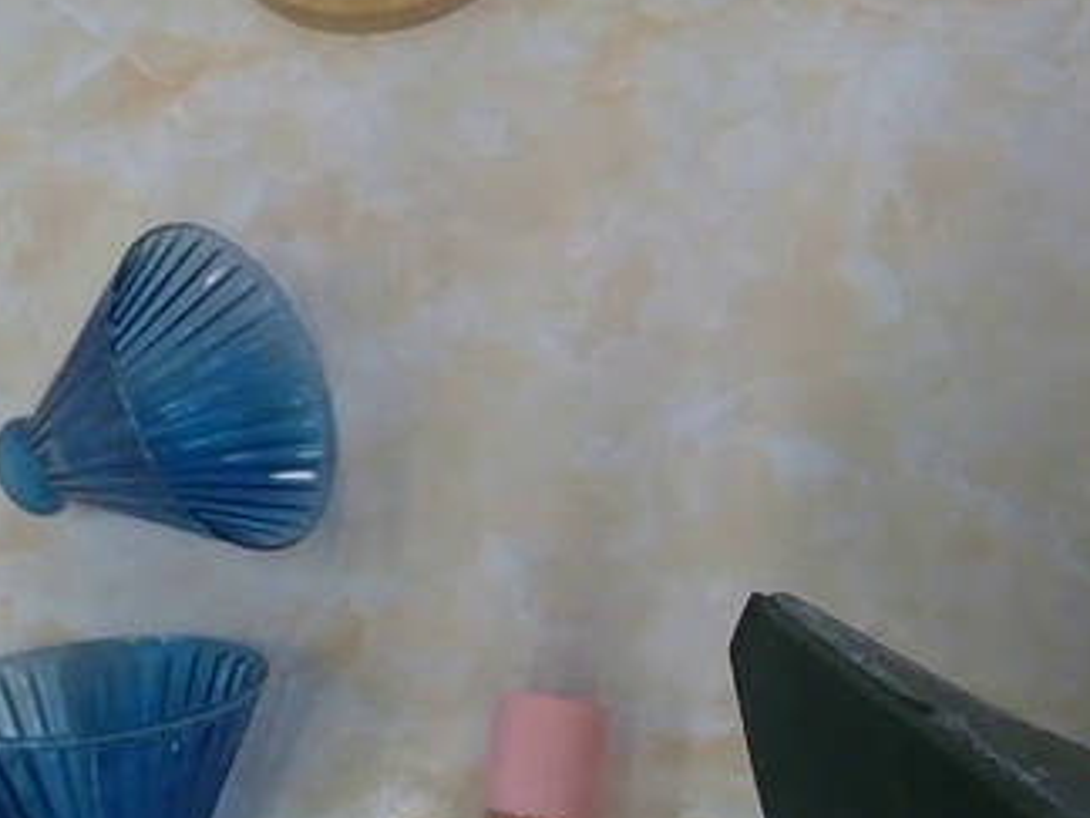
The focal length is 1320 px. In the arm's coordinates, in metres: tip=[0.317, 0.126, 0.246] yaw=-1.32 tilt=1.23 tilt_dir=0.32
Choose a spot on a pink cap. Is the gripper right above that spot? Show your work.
Pink cap: at (546, 762)
Where the gripper would land: (507, 787)
Offset right in the picture ~ 0.010 m
Offset up in the picture ~ 0.006 m
Picture right, in the arm's axes = (cos(yaw), sin(yaw)) = (cos(-1.32), sin(-1.32)) = (0.248, -0.969)
Picture up, in the arm's axes = (-sin(yaw), cos(yaw)) = (0.969, 0.248)
Move = offset right * picture right + offset up * picture up = 0.010 * (0.248, -0.969) + 0.006 * (0.969, 0.248) = (0.008, -0.008) m
New position = tip + move = (0.317, 0.126) + (0.008, -0.008) = (0.325, 0.118) m
Distance to move = sqrt(0.008**2 + (-0.008)**2) = 0.011 m
Lined up (within 0.02 m)? 0.011 < 0.02, so yes
